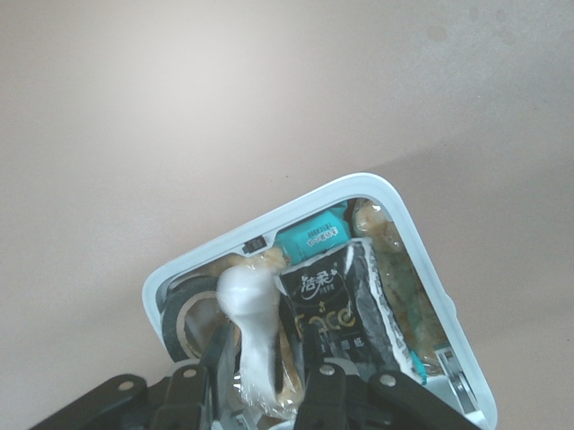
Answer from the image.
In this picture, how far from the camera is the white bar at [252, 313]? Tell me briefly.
17.4 centimeters, roughly.

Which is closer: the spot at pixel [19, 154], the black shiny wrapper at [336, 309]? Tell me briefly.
The black shiny wrapper at [336, 309] sits closer.

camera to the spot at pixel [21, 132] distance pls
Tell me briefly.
About 32.9 centimeters.

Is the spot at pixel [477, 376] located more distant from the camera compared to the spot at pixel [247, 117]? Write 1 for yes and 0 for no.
0

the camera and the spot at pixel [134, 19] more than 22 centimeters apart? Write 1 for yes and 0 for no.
1

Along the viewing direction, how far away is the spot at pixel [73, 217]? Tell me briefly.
Maybe 33.2 centimeters.

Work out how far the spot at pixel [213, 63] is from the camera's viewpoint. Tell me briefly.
Close to 28.3 centimeters.

